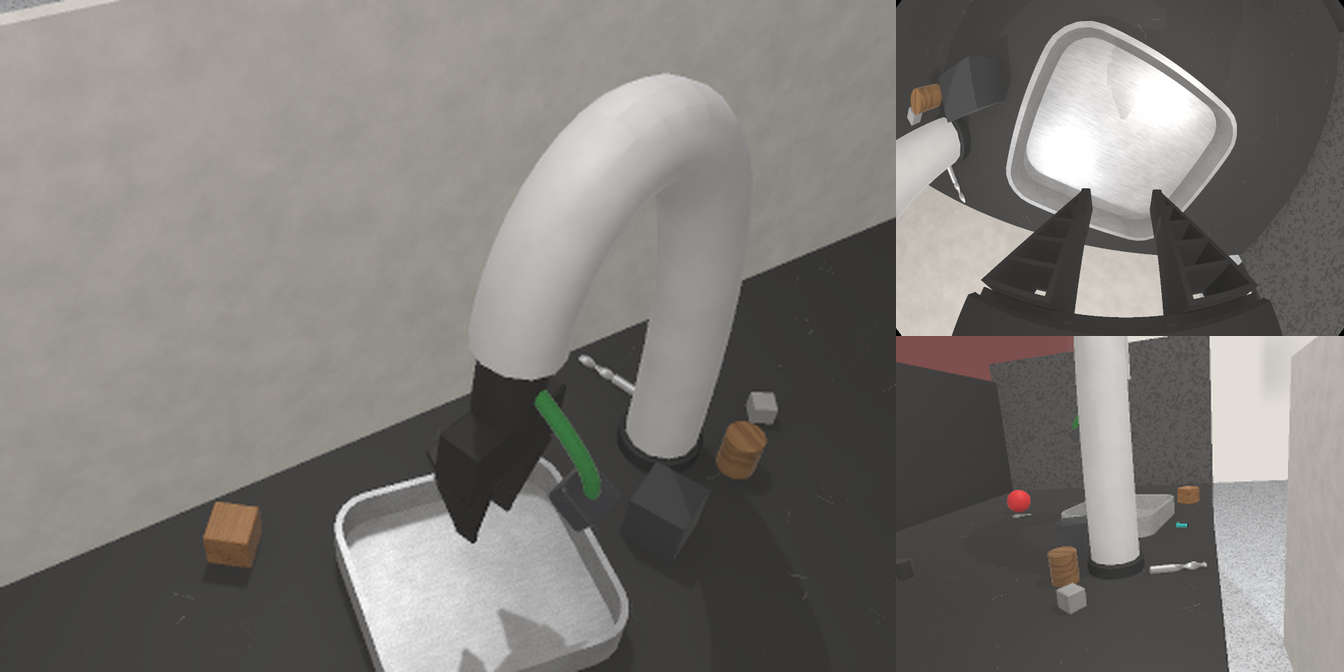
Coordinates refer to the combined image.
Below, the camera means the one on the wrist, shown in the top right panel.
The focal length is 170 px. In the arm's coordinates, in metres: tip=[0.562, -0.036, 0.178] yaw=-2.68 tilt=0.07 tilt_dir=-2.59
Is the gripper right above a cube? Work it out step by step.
Cube: at (971, 86)
Going straight down, the gripper lands at: (1116, 147)
Error right in the picture ~ -0.147 m
Error up in the picture ~ 0.095 m
Picture right, in the arm's axes = (cos(yaw), sin(yaw)) = (cos(-2.68), sin(-2.68)) = (-0.895, -0.445)
Picture up, in the arm's axes = (-sin(yaw), cos(yaw)) = (0.445, -0.895)
Move = error right * picture right + error up * picture up = -0.147 * (-0.895, -0.445) + 0.095 * (0.445, -0.895) = (0.174, -0.020) m
New position = tip + move = (0.562, -0.036) + (0.174, -0.020) = (0.736, -0.056) m
Length of the move = sqrt(0.174**2 + (-0.020)**2) = 0.175 m
Lined up (within 0.02 m)? 0.175 >= 0.02, so no
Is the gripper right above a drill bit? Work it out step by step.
Drill bit: at (956, 183)
Going straight down, the gripper lands at: (1116, 147)
Error right in the picture ~ -0.307 m
Error up in the picture ~ -0.055 m
Picture right, in the arm's axes = (cos(yaw), sin(yaw)) = (cos(-2.68), sin(-2.68)) = (-0.895, -0.445)
Picture up, in the arm's axes = (-sin(yaw), cos(yaw)) = (0.445, -0.895)
Move = error right * picture right + error up * picture up = -0.307 * (-0.895, -0.445) + (-0.055) * (0.445, -0.895) = (0.250, 0.186) m
New position = tip + move = (0.562, -0.036) + (0.250, 0.186) = (0.812, 0.150) m
Length of the move = sqrt(0.250**2 + 0.186**2) = 0.312 m
Lined up (within 0.02 m)? 0.312 >= 0.02, so no
